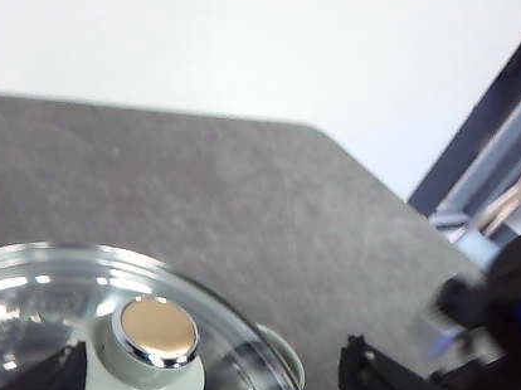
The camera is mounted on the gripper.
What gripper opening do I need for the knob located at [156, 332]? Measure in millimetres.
41 millimetres
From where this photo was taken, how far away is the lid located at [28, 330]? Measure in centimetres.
36.0 centimetres
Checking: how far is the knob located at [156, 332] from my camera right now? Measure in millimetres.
275 millimetres
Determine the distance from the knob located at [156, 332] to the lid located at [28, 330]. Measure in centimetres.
12.4 centimetres
